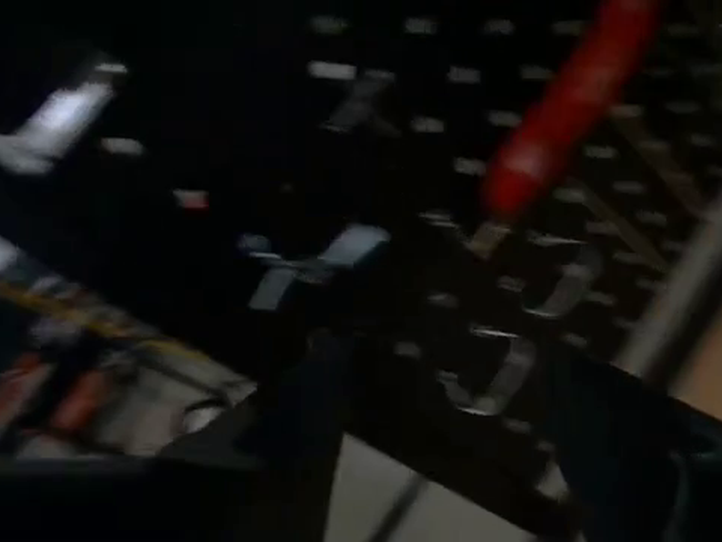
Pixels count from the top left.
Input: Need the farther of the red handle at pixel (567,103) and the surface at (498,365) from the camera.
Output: surface at (498,365)
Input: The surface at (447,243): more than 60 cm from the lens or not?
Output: nope
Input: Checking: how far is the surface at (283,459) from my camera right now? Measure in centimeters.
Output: 6.2
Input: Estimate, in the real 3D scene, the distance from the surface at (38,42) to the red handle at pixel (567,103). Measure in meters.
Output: 0.220
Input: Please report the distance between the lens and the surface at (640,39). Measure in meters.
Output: 0.231
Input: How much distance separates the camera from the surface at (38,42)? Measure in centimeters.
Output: 18.8
